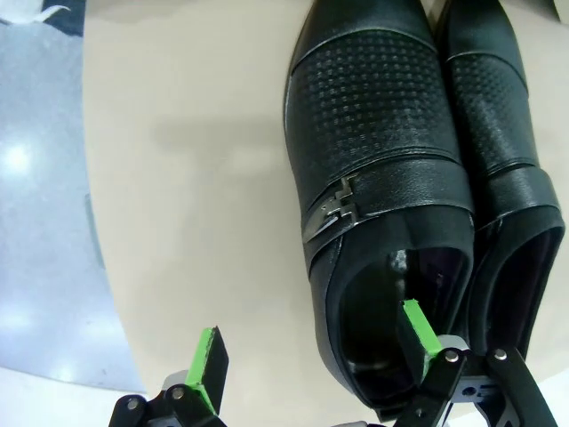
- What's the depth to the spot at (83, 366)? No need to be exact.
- 133 cm
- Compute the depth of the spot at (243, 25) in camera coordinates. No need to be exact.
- 18 cm
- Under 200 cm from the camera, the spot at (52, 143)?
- yes
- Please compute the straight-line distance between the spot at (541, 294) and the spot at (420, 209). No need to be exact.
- 13 cm
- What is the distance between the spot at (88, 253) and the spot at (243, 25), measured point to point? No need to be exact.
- 130 cm
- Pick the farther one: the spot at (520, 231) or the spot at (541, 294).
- the spot at (541, 294)
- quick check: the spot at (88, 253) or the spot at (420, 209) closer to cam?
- the spot at (420, 209)
